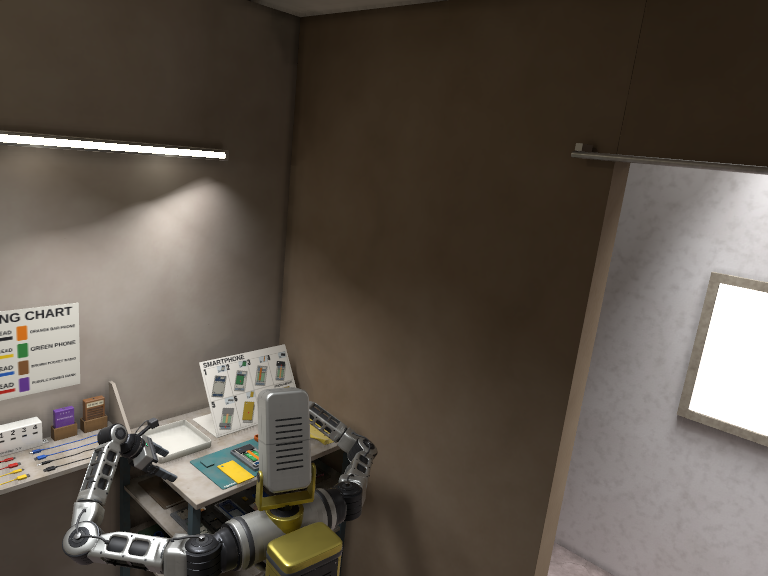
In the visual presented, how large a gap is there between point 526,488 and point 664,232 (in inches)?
56.69

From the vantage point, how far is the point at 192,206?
2.185 m

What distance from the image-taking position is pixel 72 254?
6.248 feet

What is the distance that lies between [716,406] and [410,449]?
4.683 ft

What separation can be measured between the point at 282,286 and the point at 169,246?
591 millimetres

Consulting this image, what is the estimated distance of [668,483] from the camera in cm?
270.8

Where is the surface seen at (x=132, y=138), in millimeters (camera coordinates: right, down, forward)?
(-869, -516, 1961)

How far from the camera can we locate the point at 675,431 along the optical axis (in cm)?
266.3

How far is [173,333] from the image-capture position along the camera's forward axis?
88.67 inches

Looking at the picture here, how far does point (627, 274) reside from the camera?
8.978 feet

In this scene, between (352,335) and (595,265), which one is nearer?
(595,265)

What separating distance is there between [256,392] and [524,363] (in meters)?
1.154

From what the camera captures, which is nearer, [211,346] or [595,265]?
[595,265]

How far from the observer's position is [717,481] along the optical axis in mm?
2564

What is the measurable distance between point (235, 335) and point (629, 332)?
186.2cm

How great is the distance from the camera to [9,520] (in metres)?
1.955

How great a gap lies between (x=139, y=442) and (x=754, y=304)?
2418 millimetres

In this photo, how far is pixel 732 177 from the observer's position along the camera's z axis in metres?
2.404

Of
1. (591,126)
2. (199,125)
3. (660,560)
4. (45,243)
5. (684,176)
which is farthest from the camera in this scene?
(660,560)

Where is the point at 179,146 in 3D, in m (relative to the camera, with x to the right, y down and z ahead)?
(-0.731, -0.506, 2.028)

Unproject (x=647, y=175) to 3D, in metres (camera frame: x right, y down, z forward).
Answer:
(1.221, -0.521, 2.630)

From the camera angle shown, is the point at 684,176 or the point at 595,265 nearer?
the point at 595,265

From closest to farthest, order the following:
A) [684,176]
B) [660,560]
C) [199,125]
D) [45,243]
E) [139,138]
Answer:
[45,243]
[139,138]
[199,125]
[684,176]
[660,560]
